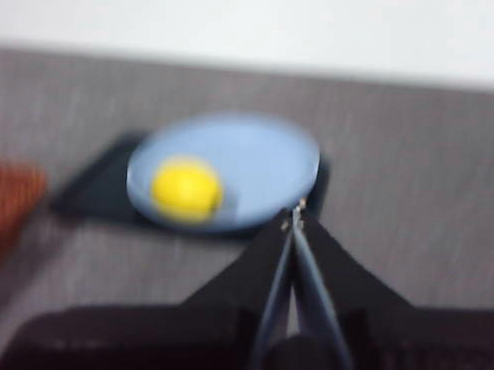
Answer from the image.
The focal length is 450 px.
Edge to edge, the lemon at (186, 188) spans 6 centimeters.
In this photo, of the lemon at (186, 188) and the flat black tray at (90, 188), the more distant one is the flat black tray.
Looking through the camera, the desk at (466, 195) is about 49 centimeters away.
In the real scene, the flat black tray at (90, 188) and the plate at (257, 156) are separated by 18 centimeters, point to point.
